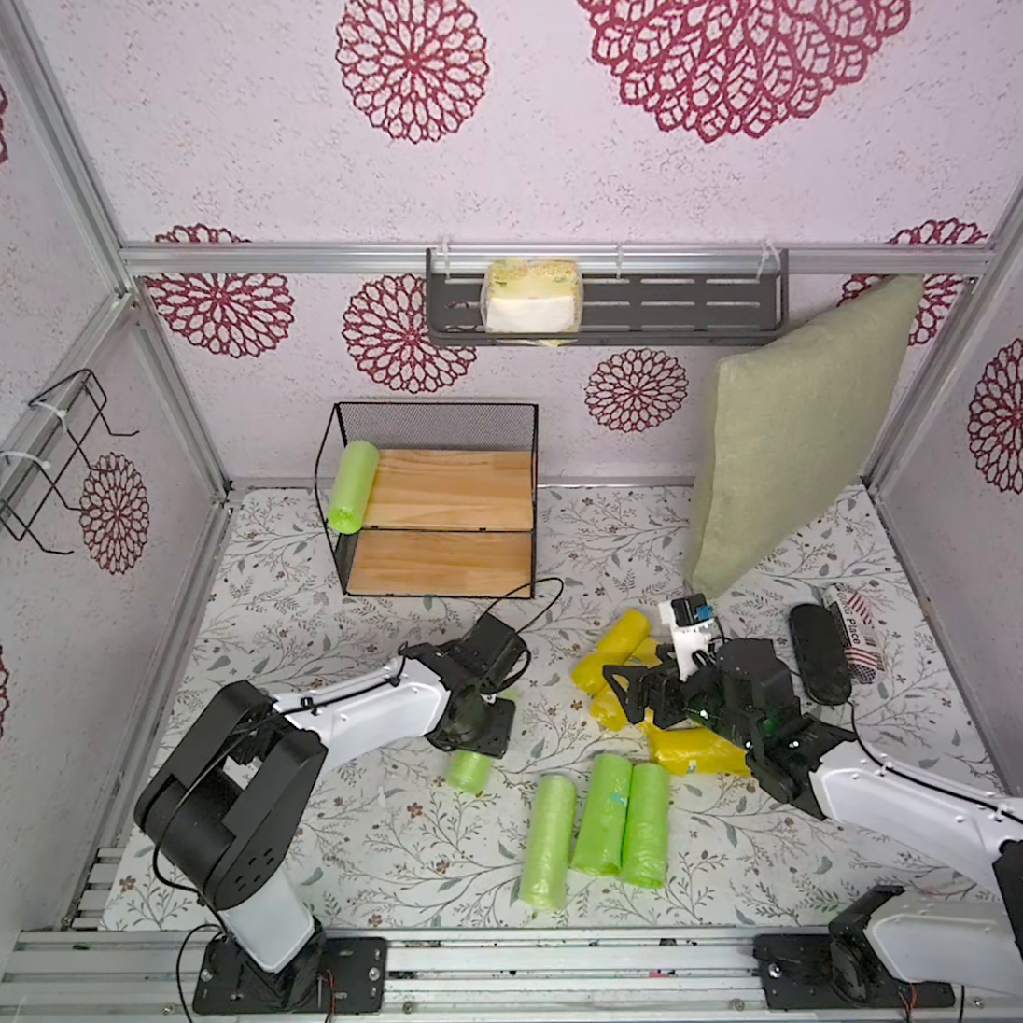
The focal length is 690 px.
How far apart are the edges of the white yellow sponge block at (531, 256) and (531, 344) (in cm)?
11.5
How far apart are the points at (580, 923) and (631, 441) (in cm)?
76.9
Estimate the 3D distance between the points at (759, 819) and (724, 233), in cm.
77.0
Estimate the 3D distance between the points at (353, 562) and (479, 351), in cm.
38.7
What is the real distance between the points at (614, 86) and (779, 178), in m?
0.245
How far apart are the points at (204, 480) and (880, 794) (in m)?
1.128
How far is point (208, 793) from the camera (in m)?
0.483
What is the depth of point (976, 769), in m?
0.904
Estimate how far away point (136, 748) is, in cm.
96.0
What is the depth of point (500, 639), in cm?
74.2
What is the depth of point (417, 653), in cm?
67.6
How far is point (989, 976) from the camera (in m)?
0.532
